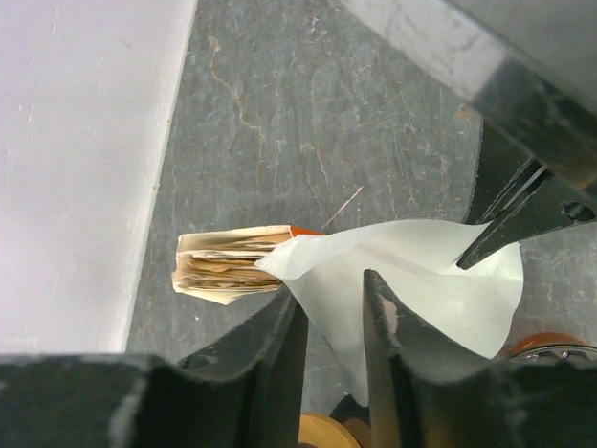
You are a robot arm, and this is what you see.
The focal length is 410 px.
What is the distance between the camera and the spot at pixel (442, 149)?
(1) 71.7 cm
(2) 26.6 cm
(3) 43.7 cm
3
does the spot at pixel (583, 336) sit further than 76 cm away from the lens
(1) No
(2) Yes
1
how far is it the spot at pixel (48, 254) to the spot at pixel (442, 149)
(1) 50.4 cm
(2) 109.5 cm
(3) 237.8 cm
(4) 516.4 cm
1
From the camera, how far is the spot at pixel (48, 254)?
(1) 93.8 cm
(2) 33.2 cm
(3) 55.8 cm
3
